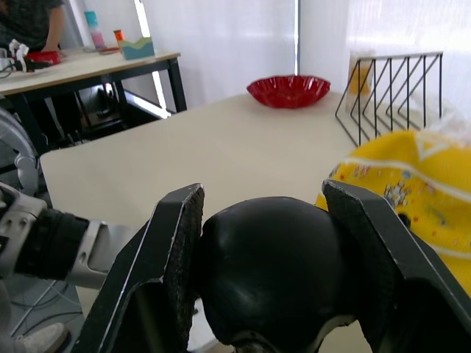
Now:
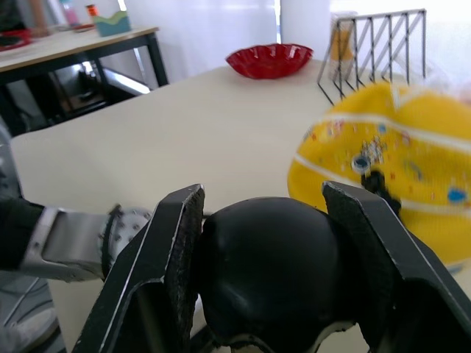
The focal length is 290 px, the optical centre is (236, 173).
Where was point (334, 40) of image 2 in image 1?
[353, 76]
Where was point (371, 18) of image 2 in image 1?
[390, 58]
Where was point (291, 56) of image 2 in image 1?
[308, 87]
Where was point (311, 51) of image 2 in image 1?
[329, 83]
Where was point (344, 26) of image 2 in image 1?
[363, 65]
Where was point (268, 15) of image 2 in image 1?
[287, 46]
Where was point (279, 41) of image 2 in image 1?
[296, 71]
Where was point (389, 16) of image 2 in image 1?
[408, 58]
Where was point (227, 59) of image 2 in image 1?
[247, 88]
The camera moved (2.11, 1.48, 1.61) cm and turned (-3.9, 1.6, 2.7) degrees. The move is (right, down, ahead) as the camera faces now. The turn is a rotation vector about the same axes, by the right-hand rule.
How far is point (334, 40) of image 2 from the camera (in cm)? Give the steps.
Match in image 1: (353, 76)
Lens distortion: small
Corrected for the turn = (353, 76) rotated by (3.9, -1.6, -2.7) degrees = (341, 49)
Shift in y = 49 - 40 = 9 px, too small to triangulate
Depth ≈ 63.4 cm
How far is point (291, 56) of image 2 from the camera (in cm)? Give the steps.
Match in image 1: (308, 87)
Lens distortion: small
Corrected for the turn = (308, 87) rotated by (3.9, -1.6, -2.7) degrees = (296, 62)
Shift in y = 62 - 56 = 6 px, too small to triangulate
Depth ≈ 82.6 cm
